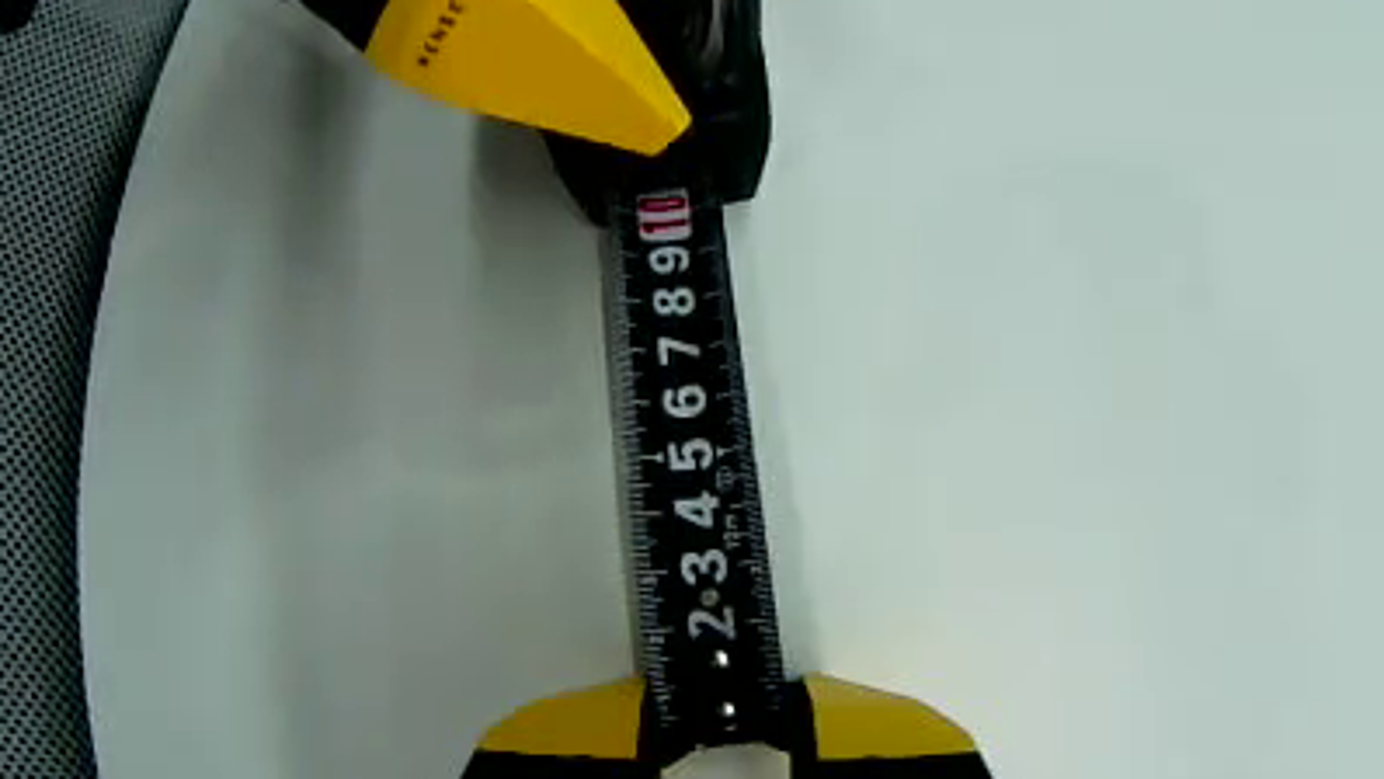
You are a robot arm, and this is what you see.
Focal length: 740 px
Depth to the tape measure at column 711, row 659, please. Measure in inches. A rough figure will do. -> 4in
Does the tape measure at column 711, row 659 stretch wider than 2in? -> no
